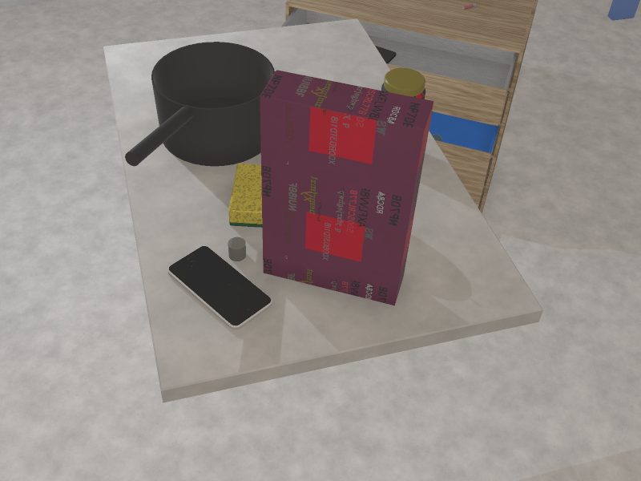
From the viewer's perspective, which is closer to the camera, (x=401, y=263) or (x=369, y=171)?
(x=369, y=171)

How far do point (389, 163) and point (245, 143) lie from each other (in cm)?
41.2

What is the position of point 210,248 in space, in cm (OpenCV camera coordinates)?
(-16.1, 1.1, 111.1)

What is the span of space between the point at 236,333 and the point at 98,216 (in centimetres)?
156.3

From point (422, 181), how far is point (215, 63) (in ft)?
1.385

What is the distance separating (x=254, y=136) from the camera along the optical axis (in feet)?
4.088

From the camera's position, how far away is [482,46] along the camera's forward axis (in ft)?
7.344

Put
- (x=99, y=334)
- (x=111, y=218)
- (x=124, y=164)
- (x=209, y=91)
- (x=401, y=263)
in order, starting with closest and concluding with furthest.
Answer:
(x=401, y=263)
(x=124, y=164)
(x=209, y=91)
(x=99, y=334)
(x=111, y=218)

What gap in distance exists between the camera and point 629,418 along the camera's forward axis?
1985 millimetres

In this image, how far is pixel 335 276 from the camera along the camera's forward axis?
1050 mm

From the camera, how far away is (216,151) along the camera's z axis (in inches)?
48.55

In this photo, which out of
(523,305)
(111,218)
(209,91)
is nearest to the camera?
(523,305)

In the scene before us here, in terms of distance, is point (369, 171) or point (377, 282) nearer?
point (369, 171)

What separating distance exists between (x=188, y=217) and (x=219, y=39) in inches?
20.71

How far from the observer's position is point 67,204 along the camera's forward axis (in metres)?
2.475

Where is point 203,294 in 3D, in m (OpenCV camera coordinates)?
(-0.160, 0.074, 1.046)

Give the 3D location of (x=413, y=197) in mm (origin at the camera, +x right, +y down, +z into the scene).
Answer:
(114, -52, 929)

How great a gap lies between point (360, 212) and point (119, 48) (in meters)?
0.783

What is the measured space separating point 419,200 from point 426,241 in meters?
0.094

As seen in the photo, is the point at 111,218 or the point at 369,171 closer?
the point at 369,171

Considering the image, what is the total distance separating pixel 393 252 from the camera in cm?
98.5

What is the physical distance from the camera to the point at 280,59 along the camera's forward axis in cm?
149.4

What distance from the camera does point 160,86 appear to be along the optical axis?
1283mm
